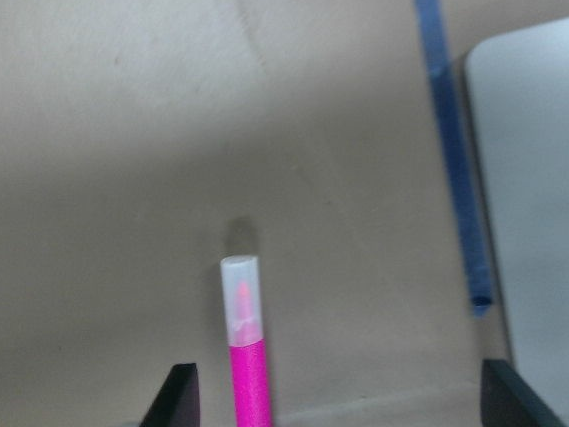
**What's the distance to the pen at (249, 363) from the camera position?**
approx. 20.3 centimetres

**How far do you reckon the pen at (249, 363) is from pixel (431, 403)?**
approx. 8.4 centimetres

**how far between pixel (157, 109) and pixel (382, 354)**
approx. 14.5 centimetres

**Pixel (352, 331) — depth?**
approx. 20.5 centimetres

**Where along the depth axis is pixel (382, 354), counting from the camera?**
approx. 20.6 centimetres

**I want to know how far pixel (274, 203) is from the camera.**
approx. 19.9 centimetres

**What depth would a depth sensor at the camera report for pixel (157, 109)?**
approx. 19.8 centimetres

